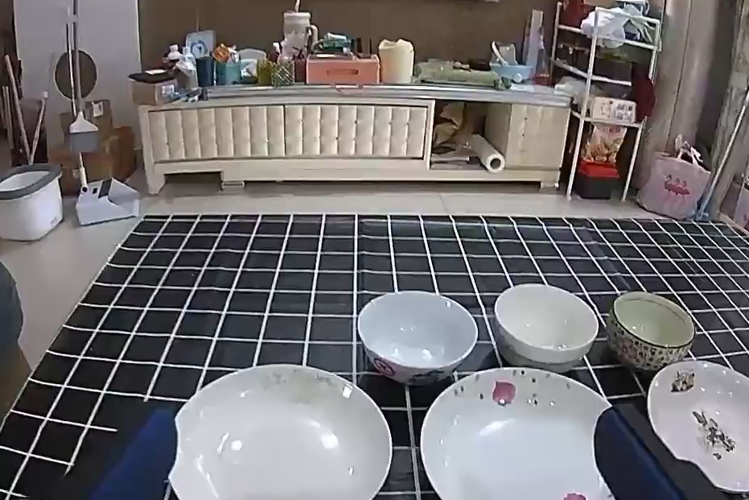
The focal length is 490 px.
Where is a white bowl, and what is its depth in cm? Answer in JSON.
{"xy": [417, 338], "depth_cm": 47.8}
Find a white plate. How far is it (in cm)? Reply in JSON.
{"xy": [283, 451], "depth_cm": 37.0}
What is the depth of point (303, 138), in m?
1.765
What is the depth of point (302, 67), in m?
1.627
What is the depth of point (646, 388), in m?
0.446
